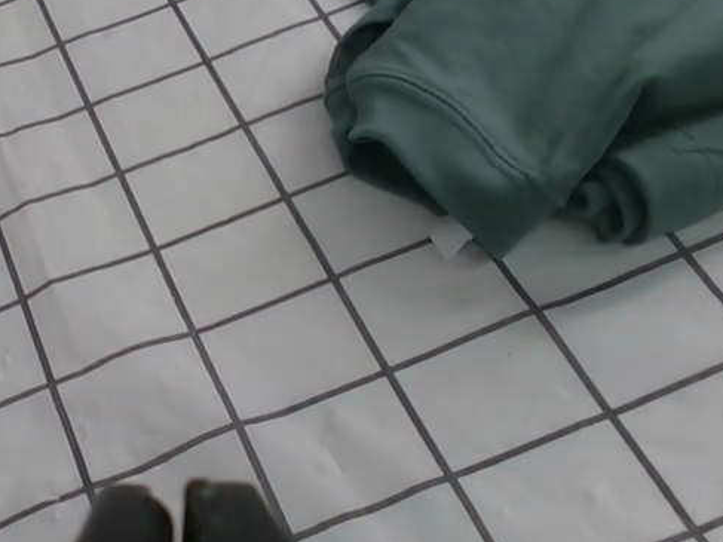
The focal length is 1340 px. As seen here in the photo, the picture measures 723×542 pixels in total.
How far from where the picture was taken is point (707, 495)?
369mm

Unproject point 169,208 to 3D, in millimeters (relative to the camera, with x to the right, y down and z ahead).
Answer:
(-64, -21, 449)

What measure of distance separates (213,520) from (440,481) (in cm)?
27.5

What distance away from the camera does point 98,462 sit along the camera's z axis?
390mm

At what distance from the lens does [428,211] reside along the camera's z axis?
0.437 meters

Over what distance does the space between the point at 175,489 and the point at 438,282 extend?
0.103 m

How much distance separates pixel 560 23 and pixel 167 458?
7.54 inches

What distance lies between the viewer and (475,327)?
1.337 ft

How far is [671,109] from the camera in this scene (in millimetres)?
405

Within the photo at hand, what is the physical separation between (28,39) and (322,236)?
16.2 cm

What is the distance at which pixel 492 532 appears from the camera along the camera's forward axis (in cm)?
36.6

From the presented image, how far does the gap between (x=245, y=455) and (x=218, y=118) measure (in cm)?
13.9

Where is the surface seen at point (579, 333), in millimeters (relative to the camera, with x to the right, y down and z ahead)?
(62, 18, 403)

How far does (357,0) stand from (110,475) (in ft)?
0.696

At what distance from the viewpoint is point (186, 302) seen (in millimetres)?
423

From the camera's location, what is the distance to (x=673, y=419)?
384 mm

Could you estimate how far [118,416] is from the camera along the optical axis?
1.305 ft

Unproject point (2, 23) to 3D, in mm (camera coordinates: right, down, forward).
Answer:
(-142, -99, 518)
